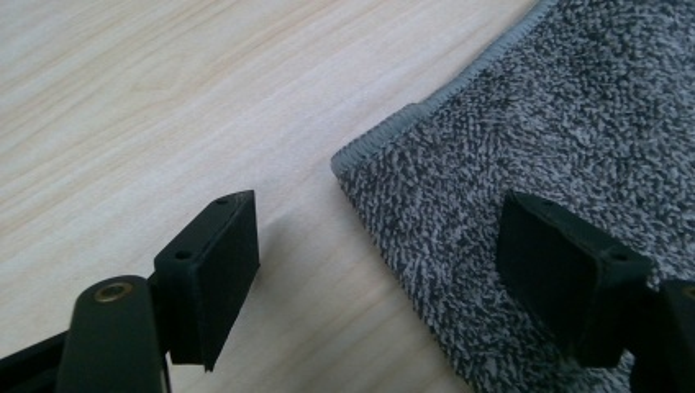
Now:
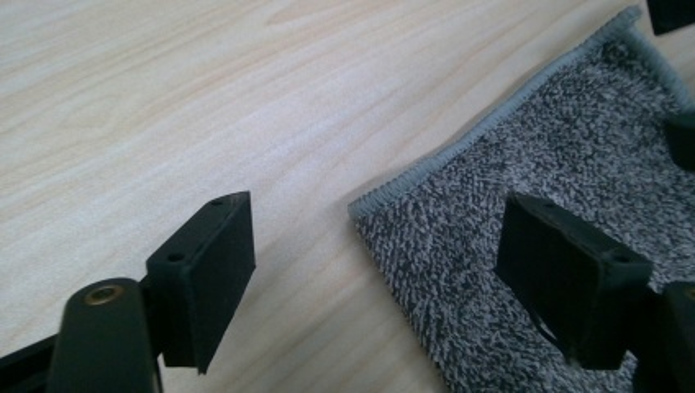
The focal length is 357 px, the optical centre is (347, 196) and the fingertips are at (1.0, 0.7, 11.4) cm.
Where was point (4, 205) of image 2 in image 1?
[90, 167]
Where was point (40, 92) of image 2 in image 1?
[113, 57]
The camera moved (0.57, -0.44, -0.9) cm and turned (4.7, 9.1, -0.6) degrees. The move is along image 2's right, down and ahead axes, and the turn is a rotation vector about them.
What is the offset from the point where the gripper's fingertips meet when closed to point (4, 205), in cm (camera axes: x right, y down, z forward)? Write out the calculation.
Same point in image 1: (90, 167)
Lens distortion: small
Corrected for the turn = (90, 167) rotated by (-4.7, -9.1, 0.6) degrees = (-7, 191)
Parallax in y = 191 − 205 = -14 px
Pixels from centre = 191 − 196 = -5 px
Depth = (focal length × move down − pixels from centre × move ahead) ÷ parallax = (357 × (-0.44) − (-5) × (-0.9)) ÷ (-14) = (-157.08 − 4.5) ÷ (-14) = -161.58 ÷ (-14) = 11.5 cm
Right of the camera ≈ -11.2 cm
Down from the camera ≈ 0.3 cm
Offset = (right, down, depth) − fingertips = (-11.2, 0.3, 11.5) − (1.0, 0.7, 11.4) = (-12.2, -0.4, 0.1) cm
Between the fingers? no
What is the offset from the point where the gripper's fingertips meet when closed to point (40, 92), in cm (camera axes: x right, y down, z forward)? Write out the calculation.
Same point in image 1: (113, 57)
Lens distortion: small
Corrected for the turn = (113, 57) rotated by (-4.7, -9.1, 0.6) degrees = (33, 72)
Parallax in y = 72 − 92 = -20 px
Pixels from centre = 72 − 196 = -124 px
Depth = (focal length × move down − pixels from centre × move ahead) ÷ parallax = (357 × (-0.44) − (-124) × (-0.9)) ÷ (-20) = (-157.08 − 111.6) ÷ (-20) = -268.68 ÷ (-20) = 13.4 cm
Right of the camera ≈ -11.7 cm
Down from the camera ≈ -4.0 cm
Offset = (right, down, depth) − fingertips = (-11.7, -4.0, 13.4) − (1.0, 0.7, 11.4) = (-12.7, -4.7, 2.0) cm
Between the fingers? no
